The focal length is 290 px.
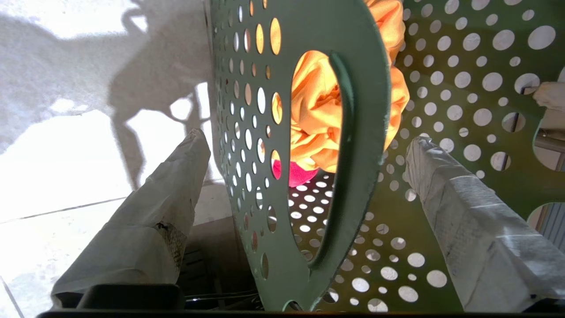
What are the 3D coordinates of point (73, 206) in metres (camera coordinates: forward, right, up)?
(0.428, -0.315, -0.065)

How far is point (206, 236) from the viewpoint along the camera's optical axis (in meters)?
0.493

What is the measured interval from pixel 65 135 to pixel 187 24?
0.234 meters

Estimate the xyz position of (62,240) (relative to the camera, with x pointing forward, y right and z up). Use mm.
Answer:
(435, -337, -119)

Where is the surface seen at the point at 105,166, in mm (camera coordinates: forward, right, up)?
(430, -268, -6)

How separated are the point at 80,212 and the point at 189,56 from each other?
289 millimetres

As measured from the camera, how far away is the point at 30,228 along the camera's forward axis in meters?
0.413

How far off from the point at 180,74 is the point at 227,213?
239mm

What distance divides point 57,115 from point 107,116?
0.059 meters

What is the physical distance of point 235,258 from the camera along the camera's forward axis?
1.701 ft

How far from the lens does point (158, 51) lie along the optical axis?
0.415 metres

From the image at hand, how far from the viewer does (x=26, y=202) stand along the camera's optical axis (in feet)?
1.318

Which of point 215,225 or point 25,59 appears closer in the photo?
point 25,59

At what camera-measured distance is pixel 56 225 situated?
0.426m

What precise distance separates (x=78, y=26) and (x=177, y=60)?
4.91 inches

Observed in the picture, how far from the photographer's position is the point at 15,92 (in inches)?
14.29

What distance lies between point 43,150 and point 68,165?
0.116 feet

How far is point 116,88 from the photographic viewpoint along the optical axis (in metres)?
0.408

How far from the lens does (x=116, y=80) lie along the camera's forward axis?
40.5 cm
